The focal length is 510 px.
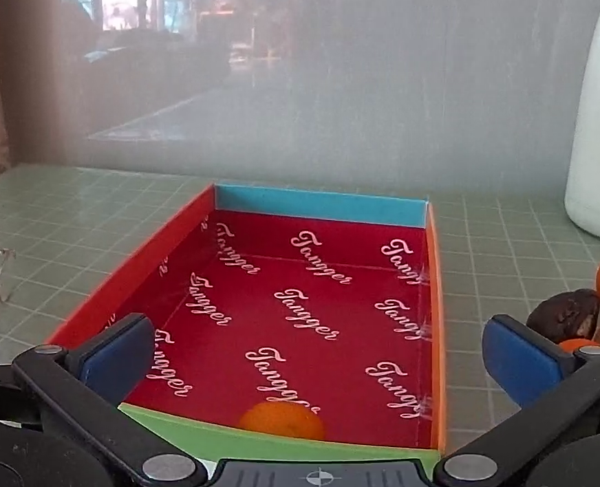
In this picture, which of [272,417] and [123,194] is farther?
[123,194]

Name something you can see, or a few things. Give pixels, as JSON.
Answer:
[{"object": "red box", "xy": [429, 269]}]

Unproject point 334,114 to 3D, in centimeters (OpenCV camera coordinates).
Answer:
(3.8, -14.0, 54.9)

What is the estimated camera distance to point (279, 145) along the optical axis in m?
0.579

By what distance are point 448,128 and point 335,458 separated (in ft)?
1.445

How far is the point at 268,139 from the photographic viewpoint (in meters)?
0.580

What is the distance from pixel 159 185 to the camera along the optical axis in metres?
0.541

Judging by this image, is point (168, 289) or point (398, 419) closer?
point (398, 419)

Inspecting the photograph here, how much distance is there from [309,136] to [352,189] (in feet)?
0.253

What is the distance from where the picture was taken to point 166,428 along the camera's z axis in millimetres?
166

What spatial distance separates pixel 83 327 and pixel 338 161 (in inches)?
15.62

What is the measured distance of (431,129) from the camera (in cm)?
52.9

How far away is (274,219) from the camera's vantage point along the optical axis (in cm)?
37.9

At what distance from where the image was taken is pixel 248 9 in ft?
1.718

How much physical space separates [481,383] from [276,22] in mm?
428

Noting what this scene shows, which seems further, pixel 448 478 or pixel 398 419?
pixel 398 419

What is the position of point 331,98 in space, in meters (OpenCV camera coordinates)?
(0.034, -0.156, 0.543)

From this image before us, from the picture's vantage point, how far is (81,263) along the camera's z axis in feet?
1.236
